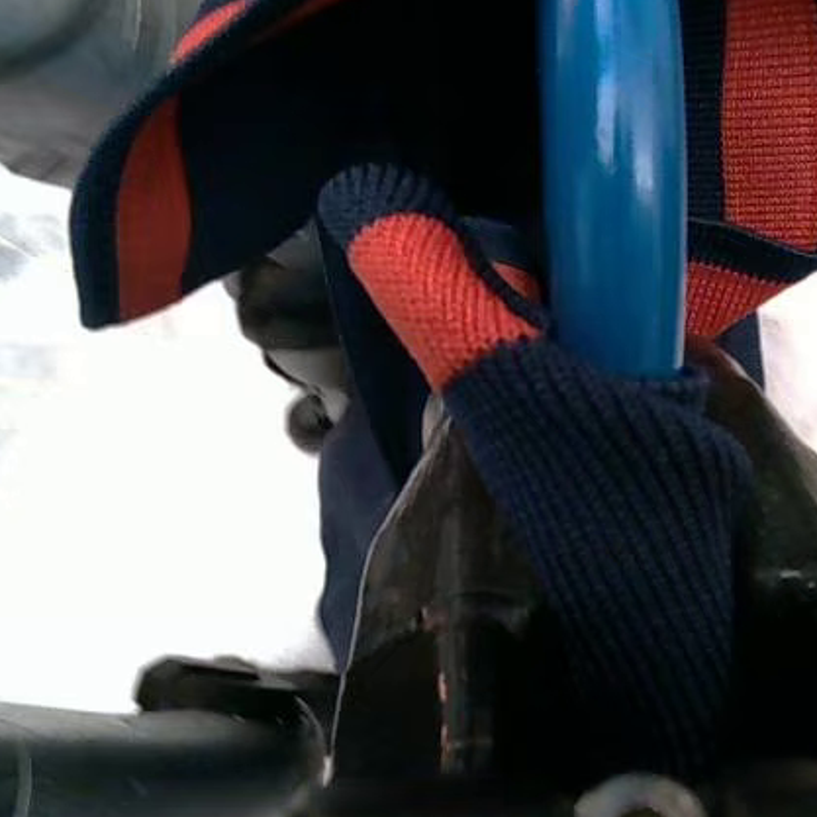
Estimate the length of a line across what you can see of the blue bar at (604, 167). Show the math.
True span ~ 1.1 cm
Endpoints: (546, 169), (685, 165)
Apparent span = sqrt((685 - 546)**2 + (169 - 165)**2) = 139 px
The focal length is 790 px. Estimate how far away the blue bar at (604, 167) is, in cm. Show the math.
Distance from the camera = focal length * true span / apparent span = 790 * 1.1 / 139 = 6.3 cm
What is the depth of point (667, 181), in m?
0.06
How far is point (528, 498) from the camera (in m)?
0.06
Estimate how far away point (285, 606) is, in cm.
74.0
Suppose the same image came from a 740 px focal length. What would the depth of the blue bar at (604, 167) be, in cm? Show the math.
Distance from the camera = focal length * true span / apparent span = 740 * 1.1 / 139 = 5.9 cm
